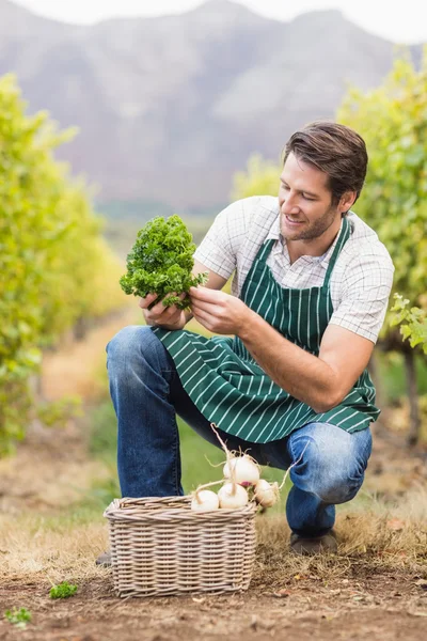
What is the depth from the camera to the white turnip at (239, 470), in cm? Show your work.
Edges: (222, 471), (260, 471)
Actual span parallel to the image plane ≈ 12.6 cm
Apparent span = 260 - 222 = 38 px
Focal length ≈ 790 px
Depth = focal length * actual span / apparent span = 790 * 12.6 / 38 = 261.9 cm
